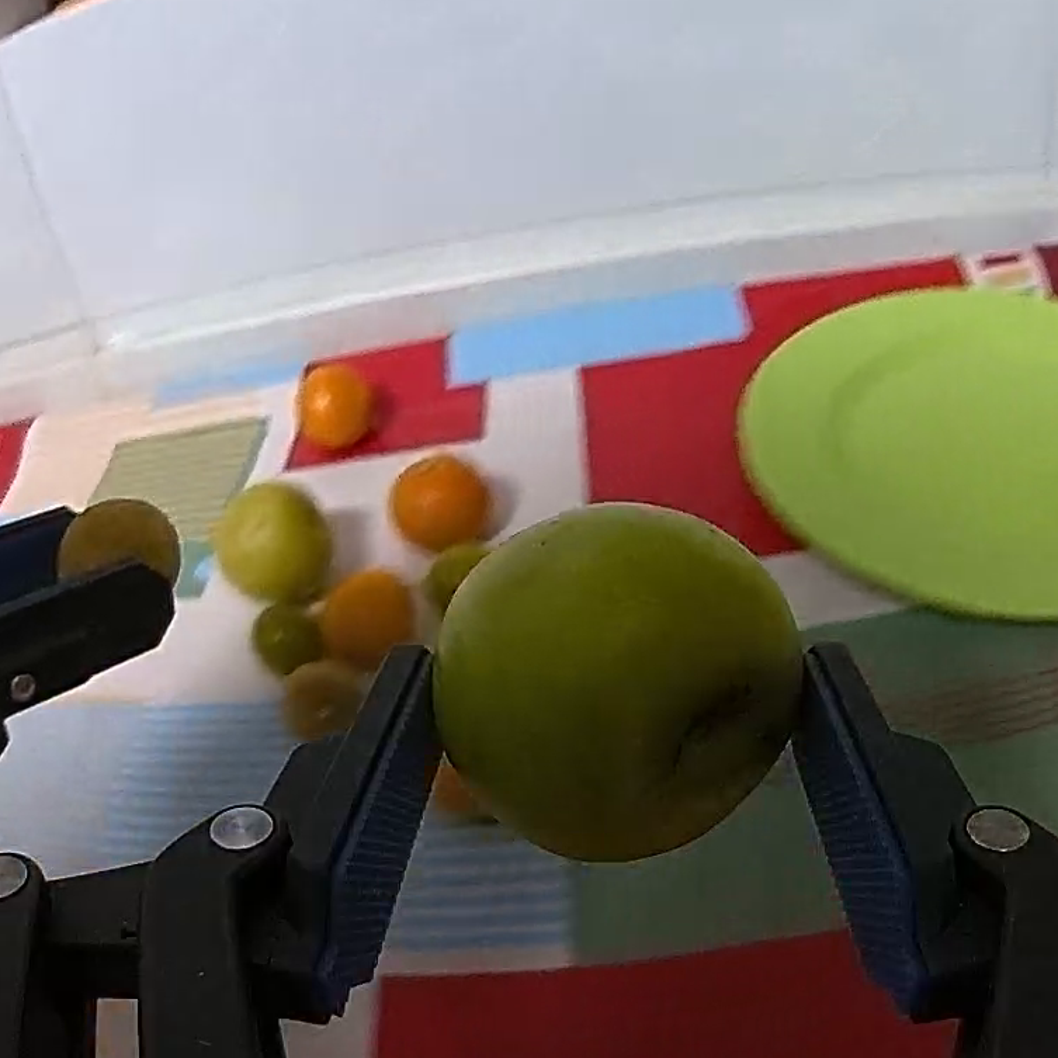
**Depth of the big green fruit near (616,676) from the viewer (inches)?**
It's roughly 3.7 inches from the lens.

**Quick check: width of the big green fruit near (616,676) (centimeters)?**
Best guess: 4.5 centimeters.

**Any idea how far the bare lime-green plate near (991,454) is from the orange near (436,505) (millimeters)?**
That's roughly 229 millimeters.

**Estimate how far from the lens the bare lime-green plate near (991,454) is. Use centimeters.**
It's about 34.2 centimeters away.

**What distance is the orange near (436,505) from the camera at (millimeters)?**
The depth is 333 millimeters.

